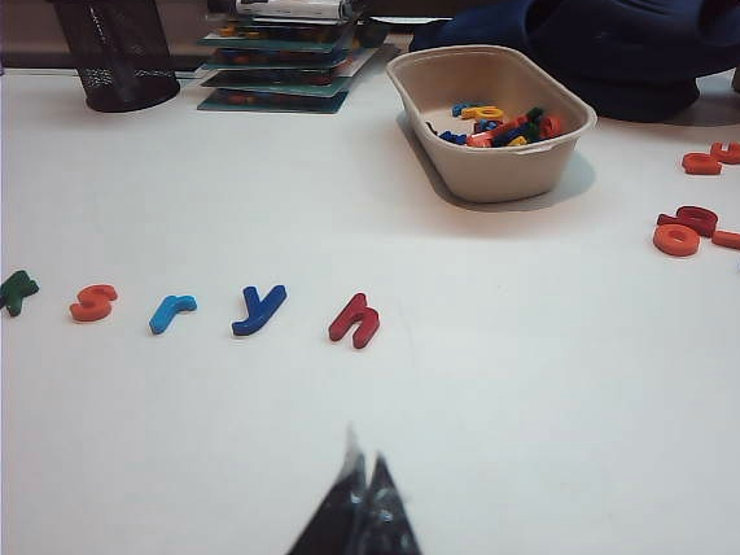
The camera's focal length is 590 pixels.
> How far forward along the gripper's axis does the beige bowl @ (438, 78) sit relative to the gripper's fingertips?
The beige bowl @ (438, 78): 43.7 centimeters.
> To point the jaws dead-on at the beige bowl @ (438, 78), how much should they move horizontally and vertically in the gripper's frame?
Move 1.4 centimeters to the right and 6.1 centimeters down.
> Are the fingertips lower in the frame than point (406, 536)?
No.
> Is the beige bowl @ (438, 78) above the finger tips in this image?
Yes.
